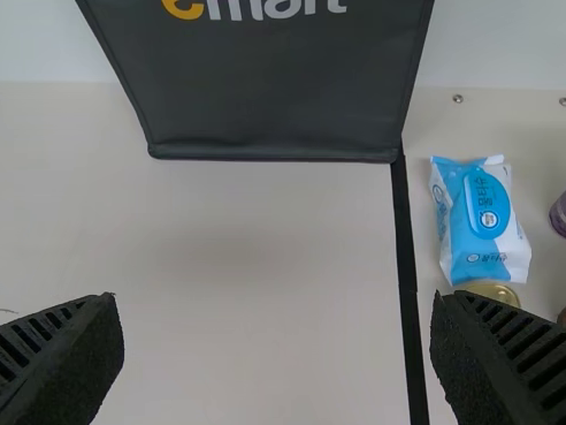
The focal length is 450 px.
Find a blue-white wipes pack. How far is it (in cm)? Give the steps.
Position in the image: (486, 247)
Endpoints: (437, 225), (515, 214)
Apparent size = √((515 − 437)² + (225 − 214)²) = 79 px
Physical size ≈ 7.7 cm
Distance from the camera = focal length × physical size / apparent size = 450 × 7.7 / 79 = 43.9 cm
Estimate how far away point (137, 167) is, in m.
0.536
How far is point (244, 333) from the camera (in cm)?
45.2
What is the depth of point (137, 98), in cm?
46.8
